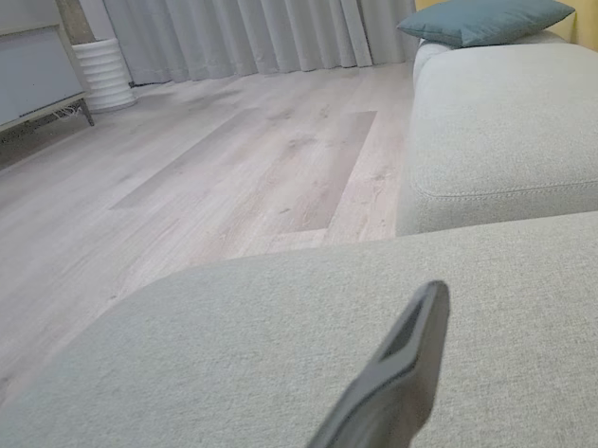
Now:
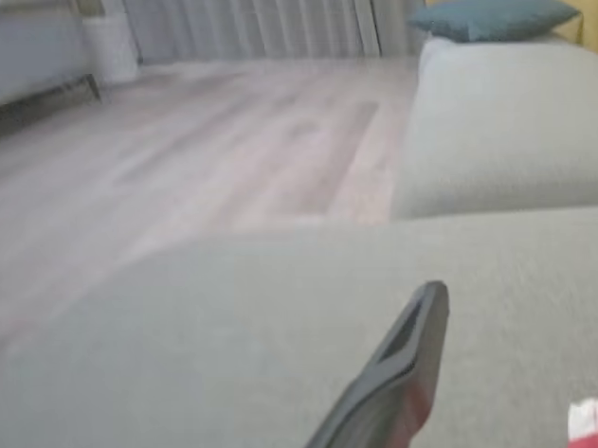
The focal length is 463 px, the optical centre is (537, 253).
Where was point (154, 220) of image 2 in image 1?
[154, 244]
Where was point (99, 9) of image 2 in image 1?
[89, 35]
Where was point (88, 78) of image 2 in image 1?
[81, 104]
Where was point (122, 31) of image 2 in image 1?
[113, 55]
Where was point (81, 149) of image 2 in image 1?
[77, 176]
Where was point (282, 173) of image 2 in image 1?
[282, 190]
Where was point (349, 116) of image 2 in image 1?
[345, 128]
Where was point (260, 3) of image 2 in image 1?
[249, 19]
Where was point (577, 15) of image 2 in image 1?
[571, 13]
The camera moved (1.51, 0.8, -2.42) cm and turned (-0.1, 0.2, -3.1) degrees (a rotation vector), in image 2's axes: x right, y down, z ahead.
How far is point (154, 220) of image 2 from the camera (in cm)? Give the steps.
Same point in image 1: (154, 244)
Lens distortion: too large to triangulate
Estimated depth ≈ 120.9 cm
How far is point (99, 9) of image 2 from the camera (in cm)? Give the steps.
Same point in image 1: (89, 35)
Lens distortion: too large to triangulate
Estimated depth ≈ 246.2 cm
